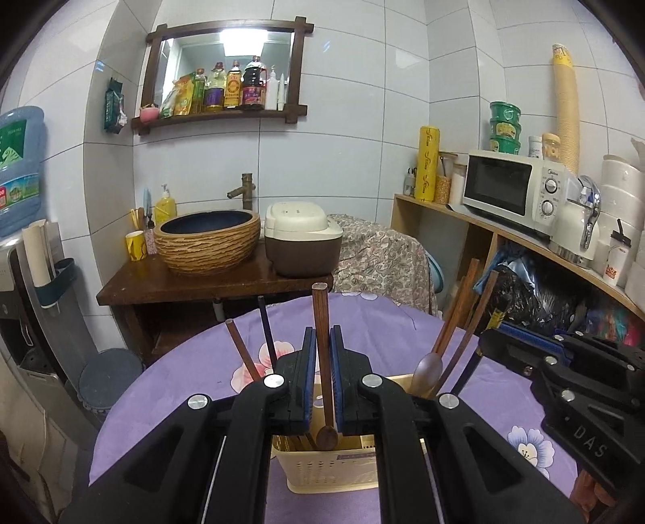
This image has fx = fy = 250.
Is it the spot at (254,173) or the cream holder that's closer to the camera? -> the cream holder
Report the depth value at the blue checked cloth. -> The camera can't see the blue checked cloth from here.
At which pixel can you see a wooden spoon, and how far away, in cm? -> (323,362), 11.9 cm
I need to know: is the spot at (384,155) over 200 cm from the camera? Yes or no? -> no
